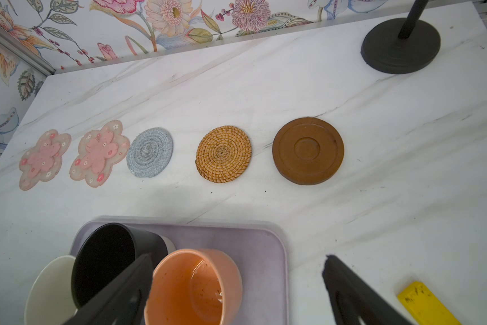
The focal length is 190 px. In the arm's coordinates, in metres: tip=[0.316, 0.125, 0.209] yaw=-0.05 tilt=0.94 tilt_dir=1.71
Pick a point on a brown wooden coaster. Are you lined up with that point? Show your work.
Brown wooden coaster: pixel (308, 150)
Spot straight below the gripper: (272, 264)
Error right in the image: about 0.068 m
Error up in the image: about 0.154 m
Image right, in the arm's axes = (cos(yaw), sin(yaw)) = (cos(-0.05), sin(-0.05)) = (0.999, -0.050)
Image up, in the arm's axes = (-sin(yaw), cos(yaw)) = (0.050, 0.999)
Move = error right * image right + error up * image up = 0.068 * (0.999, -0.050) + 0.154 * (0.050, 0.999) = (0.076, 0.150) m
Goal = tip + move = (0.316, 0.125) + (0.076, 0.150) = (0.392, 0.275) m
Length of the move = sqrt(0.076^2 + 0.150^2) = 0.168 m
Lined up (within 0.02 m)? 0.168 >= 0.02, so no
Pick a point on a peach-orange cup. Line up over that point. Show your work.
Peach-orange cup: pixel (194, 302)
Spot straight below the gripper: (272, 264)
Error right in the image: about -0.111 m
Error up in the image: about -0.045 m
Image right, in the arm's axes = (cos(yaw), sin(yaw)) = (cos(-0.05), sin(-0.05)) = (0.999, -0.050)
Image up, in the arm's axes = (-sin(yaw), cos(yaw)) = (0.050, 0.999)
Move = error right * image right + error up * image up = -0.111 * (0.999, -0.050) + (-0.045) * (0.050, 0.999) = (-0.113, -0.039) m
Goal = tip + move = (0.316, 0.125) + (-0.113, -0.039) = (0.203, 0.086) m
Length of the move = sqrt((-0.113)^2 + (-0.039)^2) = 0.120 m
Lined up already (within 0.02 m)? 0.120 >= 0.02, so no
